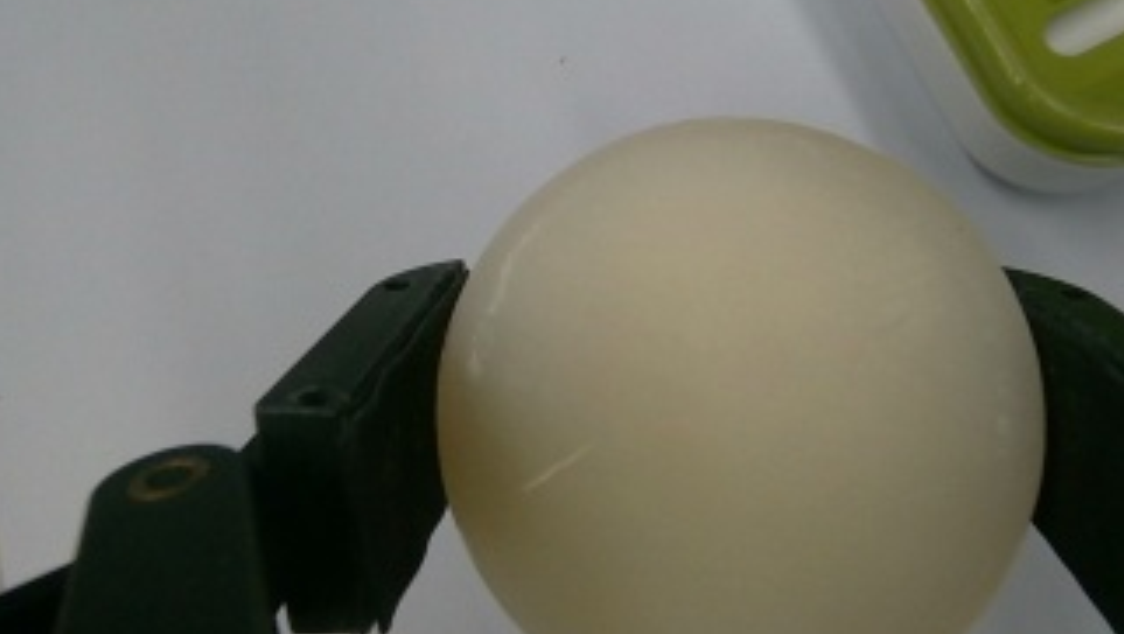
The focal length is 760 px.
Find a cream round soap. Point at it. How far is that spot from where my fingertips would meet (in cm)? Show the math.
Where the fingertips would meet: at (706, 296), depth ≈ 11.2 cm
Cream round soap: at (744, 408), depth ≈ 7.2 cm
Forward = object depth - fingertip depth = 7.2 - 11.2 = -4.0 cm
Right of the fingertips ≈ 0.0 cm
Down from the fingertips ≈ 0.8 cm
Distance = sqrt(forward^2 + right^2 + down^2) = sqrt((-4.0)^2 + 0.0^2 + 0.8^2) = 4.1 cm
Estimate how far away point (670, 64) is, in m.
0.174
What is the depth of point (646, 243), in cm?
7.5
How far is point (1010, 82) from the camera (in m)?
0.132
